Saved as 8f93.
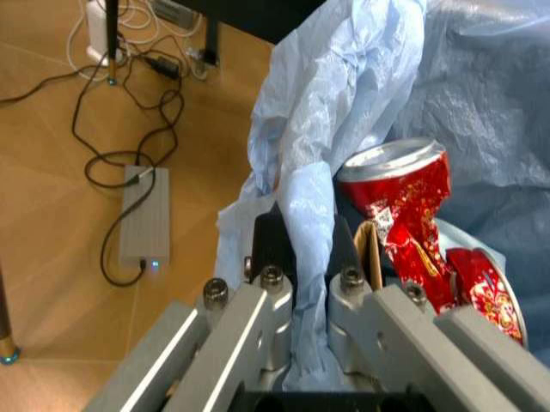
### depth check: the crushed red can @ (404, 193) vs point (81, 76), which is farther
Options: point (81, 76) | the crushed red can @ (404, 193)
point (81, 76)

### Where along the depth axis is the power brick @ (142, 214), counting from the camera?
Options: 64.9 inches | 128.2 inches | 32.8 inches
32.8 inches

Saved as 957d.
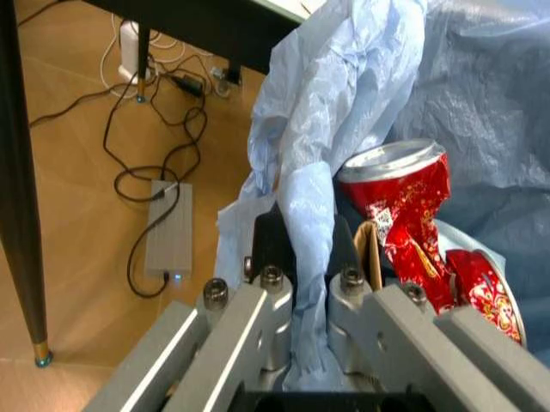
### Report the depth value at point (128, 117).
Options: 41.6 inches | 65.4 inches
41.6 inches

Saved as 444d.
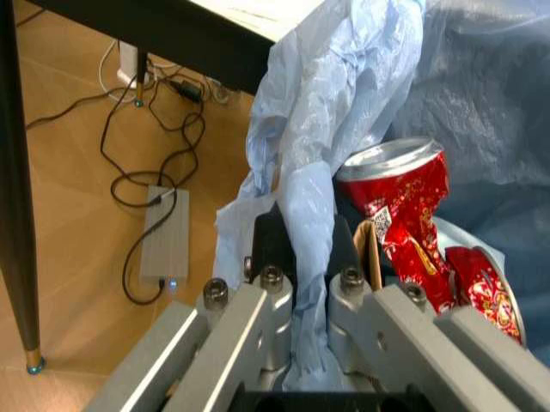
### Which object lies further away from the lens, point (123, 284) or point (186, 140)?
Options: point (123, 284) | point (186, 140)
point (186, 140)

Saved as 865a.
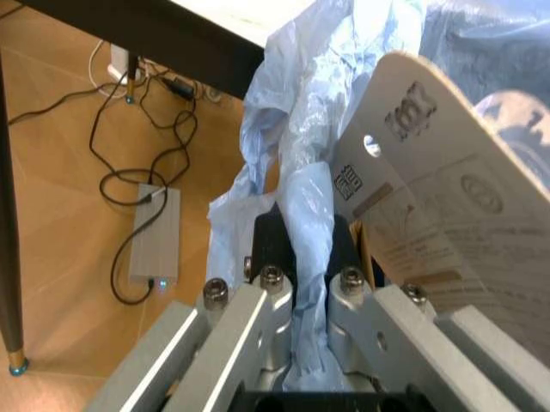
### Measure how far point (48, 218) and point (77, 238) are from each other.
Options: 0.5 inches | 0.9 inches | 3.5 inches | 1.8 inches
3.5 inches

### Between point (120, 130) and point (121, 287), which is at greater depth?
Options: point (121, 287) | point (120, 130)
point (120, 130)

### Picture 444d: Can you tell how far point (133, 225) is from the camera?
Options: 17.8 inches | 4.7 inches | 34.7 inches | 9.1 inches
34.7 inches

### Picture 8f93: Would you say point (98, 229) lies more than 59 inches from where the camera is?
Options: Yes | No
No

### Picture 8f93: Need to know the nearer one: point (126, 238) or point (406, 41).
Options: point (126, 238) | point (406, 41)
point (406, 41)

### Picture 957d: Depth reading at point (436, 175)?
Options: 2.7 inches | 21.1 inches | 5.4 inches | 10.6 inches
5.4 inches

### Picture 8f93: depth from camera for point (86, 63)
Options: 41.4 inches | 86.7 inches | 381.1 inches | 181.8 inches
41.4 inches

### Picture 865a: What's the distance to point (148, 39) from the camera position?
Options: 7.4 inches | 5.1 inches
7.4 inches

